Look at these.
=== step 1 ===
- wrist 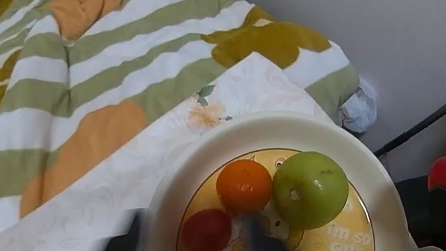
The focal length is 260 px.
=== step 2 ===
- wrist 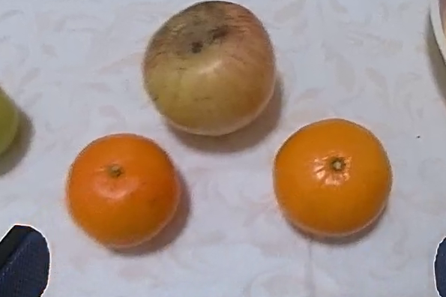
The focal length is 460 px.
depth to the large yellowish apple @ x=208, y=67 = 22.0cm
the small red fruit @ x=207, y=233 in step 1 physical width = 3.3cm
